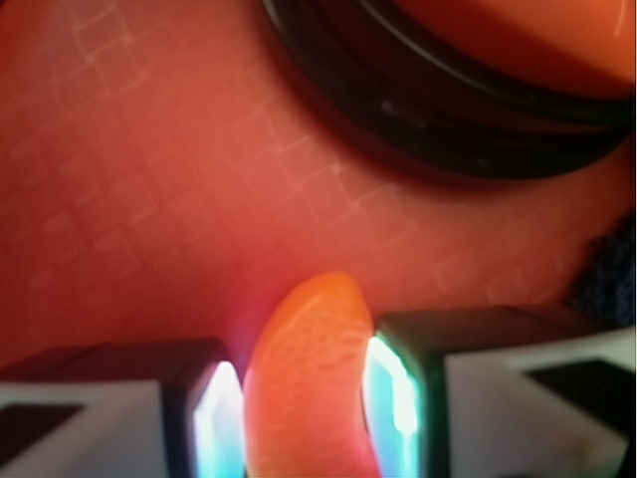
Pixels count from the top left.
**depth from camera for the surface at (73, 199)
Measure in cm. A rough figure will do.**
6

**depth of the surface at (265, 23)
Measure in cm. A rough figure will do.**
6

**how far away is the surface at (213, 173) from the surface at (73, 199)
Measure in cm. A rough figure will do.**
3

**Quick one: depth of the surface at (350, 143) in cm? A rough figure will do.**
6

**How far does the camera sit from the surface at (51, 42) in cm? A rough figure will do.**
6

